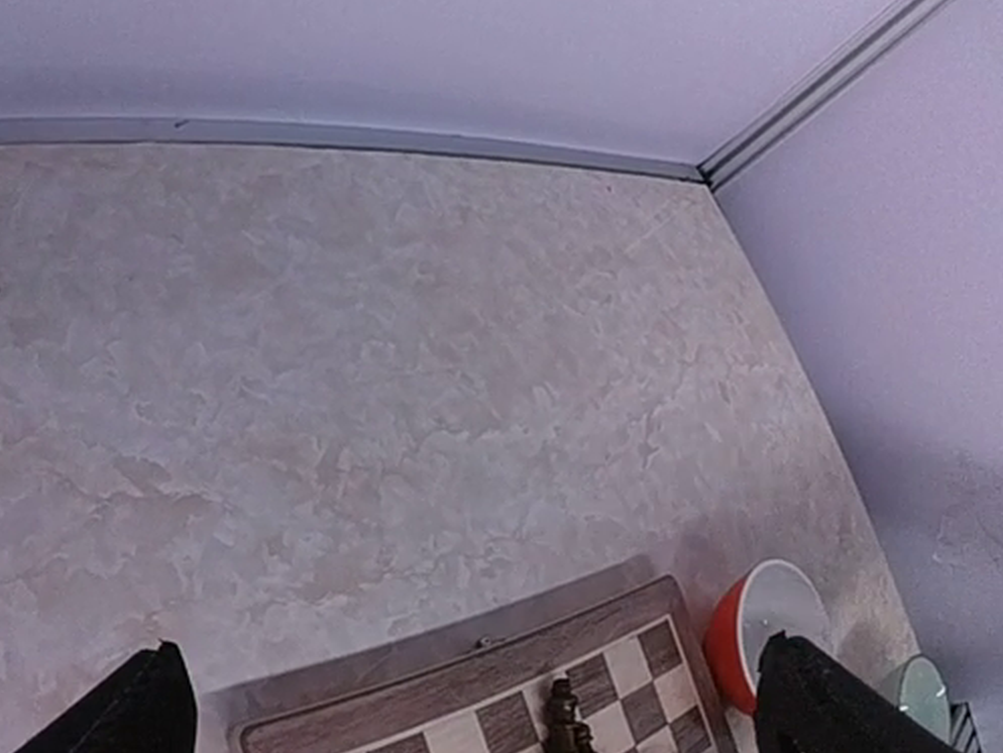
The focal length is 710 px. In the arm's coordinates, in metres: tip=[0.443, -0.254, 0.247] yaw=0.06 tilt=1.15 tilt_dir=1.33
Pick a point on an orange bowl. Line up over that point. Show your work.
Orange bowl: pixel (771, 600)
Where the gripper would land: (174, 725)
Gap right in the image ≈ 0.381 m
Gap up in the image ≈ 0.085 m
Image right, in the arm's axes = (cos(yaw), sin(yaw)) = (cos(0.06), sin(0.06)) = (0.998, 0.060)
Image up, in the arm's axes = (-sin(yaw), cos(yaw)) = (-0.060, 0.998)
Move = gap right × image right + gap up × image up = 0.381 × (0.998, 0.060) + 0.085 × (-0.060, 0.998) = (0.375, 0.108) m
Goal = tip + move = (0.443, -0.254) + (0.375, 0.108) = (0.818, -0.146) m
Length of the move = √(0.375² + 0.108²) = 0.390 m
Lined up already (within 0.02 m)? 0.390 ≥ 0.02, so no
